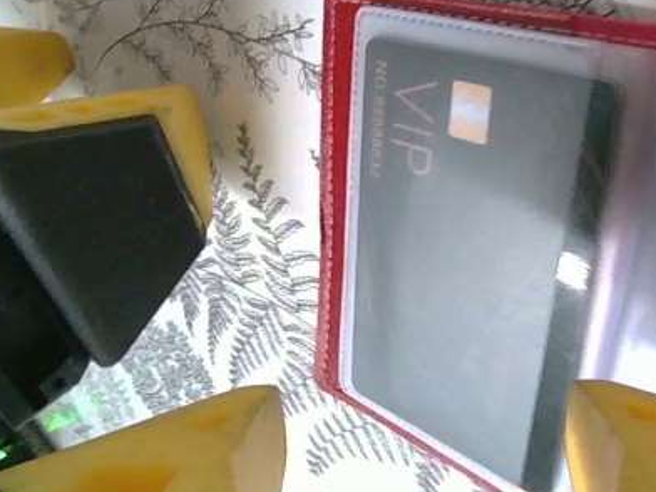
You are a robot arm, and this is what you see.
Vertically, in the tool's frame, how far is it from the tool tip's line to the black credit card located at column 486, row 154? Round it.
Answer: 2 centimetres up in the wrist view.
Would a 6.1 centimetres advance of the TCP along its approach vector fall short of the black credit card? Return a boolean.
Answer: false
